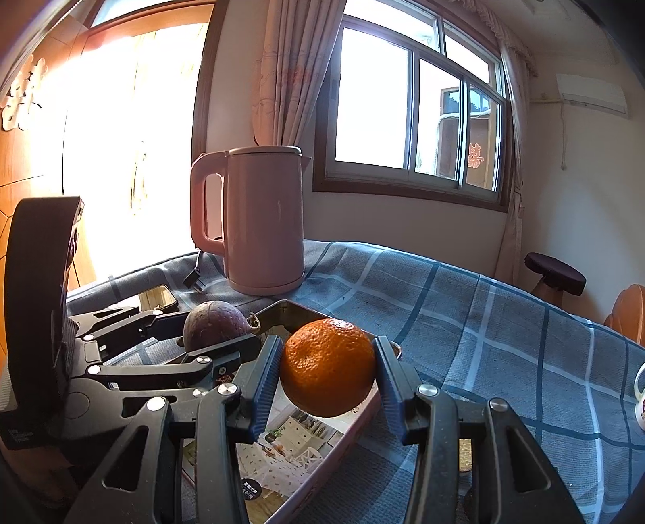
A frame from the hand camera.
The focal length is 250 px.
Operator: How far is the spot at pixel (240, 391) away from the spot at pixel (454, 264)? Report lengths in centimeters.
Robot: 194.3 cm
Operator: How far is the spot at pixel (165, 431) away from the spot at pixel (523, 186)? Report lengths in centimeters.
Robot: 262.0 cm
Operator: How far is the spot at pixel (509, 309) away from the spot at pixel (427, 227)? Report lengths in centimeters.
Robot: 128.8 cm
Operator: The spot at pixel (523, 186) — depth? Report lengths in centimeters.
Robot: 162.7 cm
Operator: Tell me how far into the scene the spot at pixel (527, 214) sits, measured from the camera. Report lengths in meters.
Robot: 1.722 m
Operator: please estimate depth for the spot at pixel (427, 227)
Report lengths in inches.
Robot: 57.6 in
